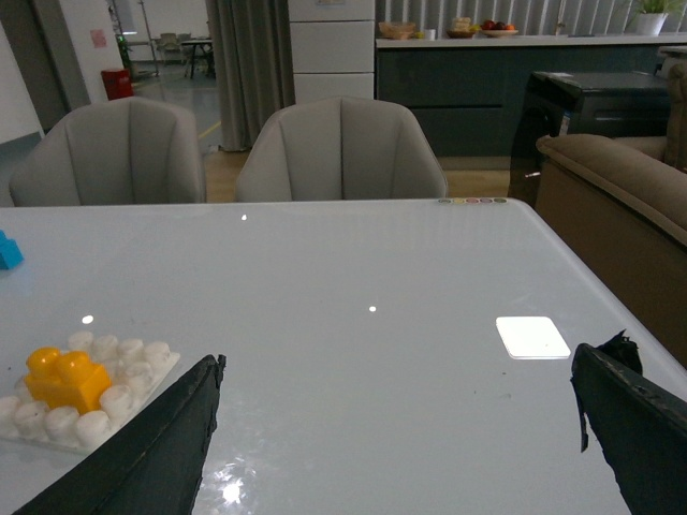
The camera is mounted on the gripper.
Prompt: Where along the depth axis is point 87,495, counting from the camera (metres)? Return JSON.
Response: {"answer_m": 0.061}

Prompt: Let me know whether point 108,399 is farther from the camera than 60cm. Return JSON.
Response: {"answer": false}

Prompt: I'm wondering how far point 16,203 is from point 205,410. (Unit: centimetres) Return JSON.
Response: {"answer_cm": 120.1}

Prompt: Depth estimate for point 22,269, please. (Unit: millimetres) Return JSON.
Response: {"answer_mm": 663}

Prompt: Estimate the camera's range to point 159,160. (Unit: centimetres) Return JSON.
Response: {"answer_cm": 96.6}

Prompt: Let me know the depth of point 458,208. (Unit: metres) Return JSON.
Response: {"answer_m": 0.830}

